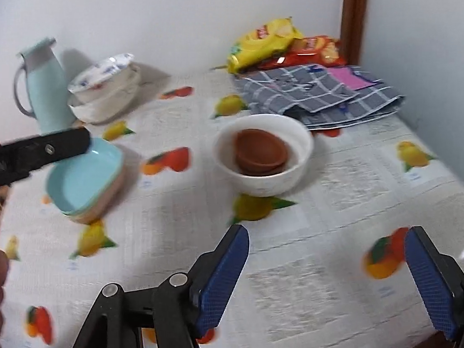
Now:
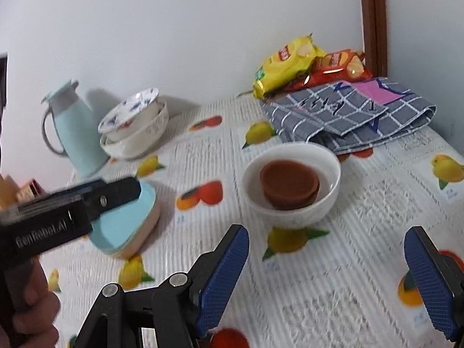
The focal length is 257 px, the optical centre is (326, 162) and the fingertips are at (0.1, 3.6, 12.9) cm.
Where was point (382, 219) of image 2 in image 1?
[347, 194]
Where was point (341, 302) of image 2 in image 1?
[307, 272]
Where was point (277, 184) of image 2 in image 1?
[248, 152]
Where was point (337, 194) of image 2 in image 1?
[306, 166]
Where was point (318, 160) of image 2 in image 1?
[290, 132]
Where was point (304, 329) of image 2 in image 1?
[270, 298]
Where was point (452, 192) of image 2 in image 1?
[416, 175]
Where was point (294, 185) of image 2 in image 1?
[264, 154]
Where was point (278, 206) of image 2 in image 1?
[247, 173]
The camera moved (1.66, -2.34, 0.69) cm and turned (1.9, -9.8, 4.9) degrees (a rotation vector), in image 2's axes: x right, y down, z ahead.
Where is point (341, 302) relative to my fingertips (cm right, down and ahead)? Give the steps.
Match in image 1: (307, 272)
Lens distortion: too large to triangulate
Estimated depth ≈ 23.5 cm
Right of the camera ≈ 1.6 cm
Down from the camera ≈ 14.4 cm
From the fingertips = (right, down, depth) − fingertips = (1.6, 14.4, 23.5) − (0.1, 3.6, 12.9) = (1.5, 10.8, 10.6) cm
Between the fingers? no
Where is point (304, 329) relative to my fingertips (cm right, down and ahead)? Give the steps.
Match in image 1: (270, 298)
Lens distortion: too large to triangulate
Estimated depth ≈ 21.5 cm
Right of the camera ≈ -2.2 cm
Down from the camera ≈ 16.6 cm
From the fingertips = (right, down, depth) − fingertips = (-2.2, 16.6, 21.5) − (0.1, 3.6, 12.9) = (-2.3, 13.0, 8.6) cm
Between the fingers? no
